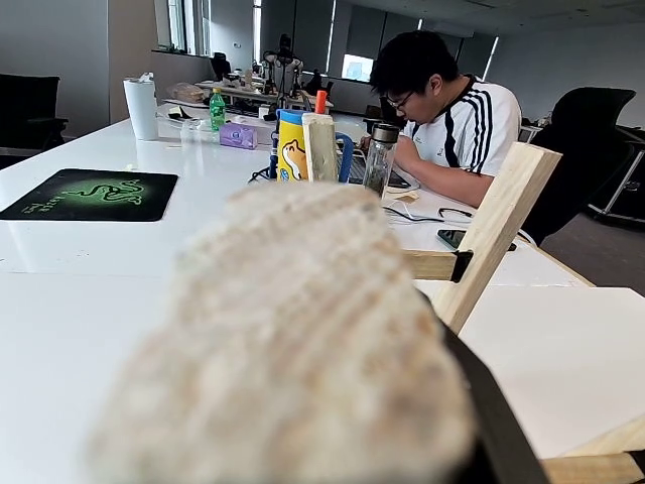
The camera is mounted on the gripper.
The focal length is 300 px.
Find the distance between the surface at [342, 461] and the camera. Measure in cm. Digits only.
4.2
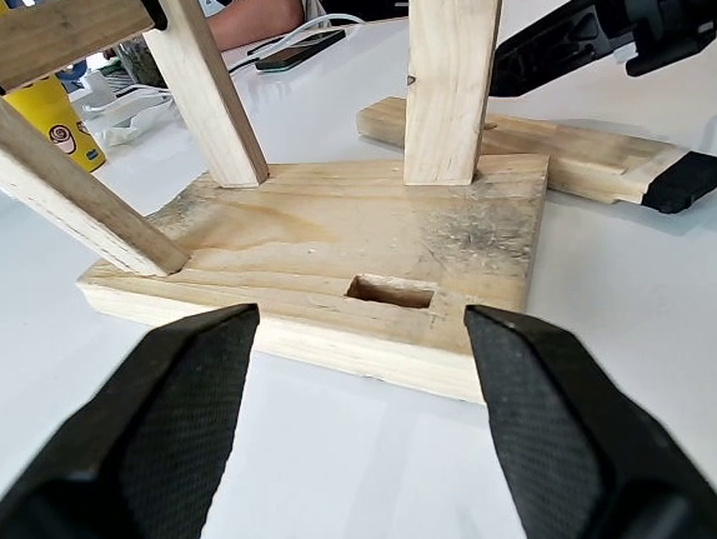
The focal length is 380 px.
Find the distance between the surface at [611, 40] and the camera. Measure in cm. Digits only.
18.3
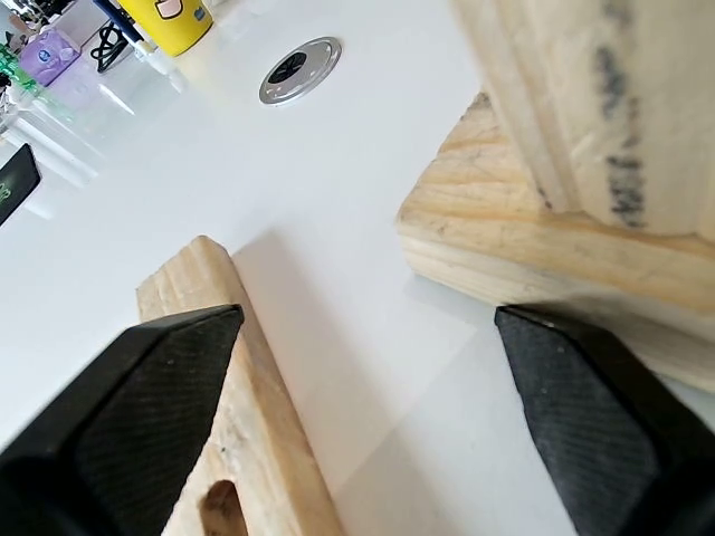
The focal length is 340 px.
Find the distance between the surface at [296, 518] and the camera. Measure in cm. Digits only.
7.6
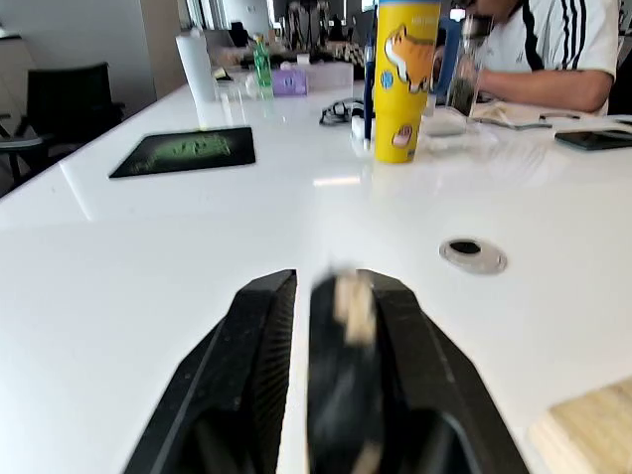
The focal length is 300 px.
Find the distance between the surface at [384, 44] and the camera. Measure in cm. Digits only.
42.6
